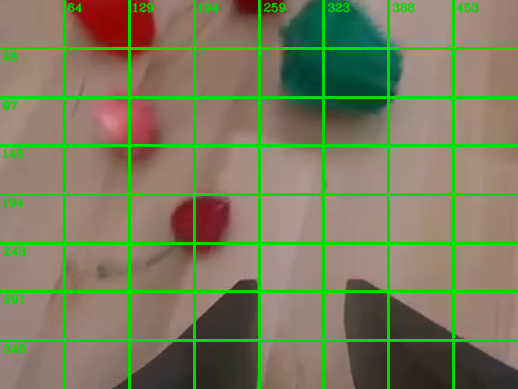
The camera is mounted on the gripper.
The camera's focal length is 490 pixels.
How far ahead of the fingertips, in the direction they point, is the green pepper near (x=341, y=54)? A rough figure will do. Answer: approx. 11 cm
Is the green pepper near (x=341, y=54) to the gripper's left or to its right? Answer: right
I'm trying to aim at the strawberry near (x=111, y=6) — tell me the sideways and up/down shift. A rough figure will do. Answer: 8 cm to the left; 7 cm up
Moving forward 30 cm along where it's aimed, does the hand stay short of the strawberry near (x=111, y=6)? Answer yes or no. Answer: no
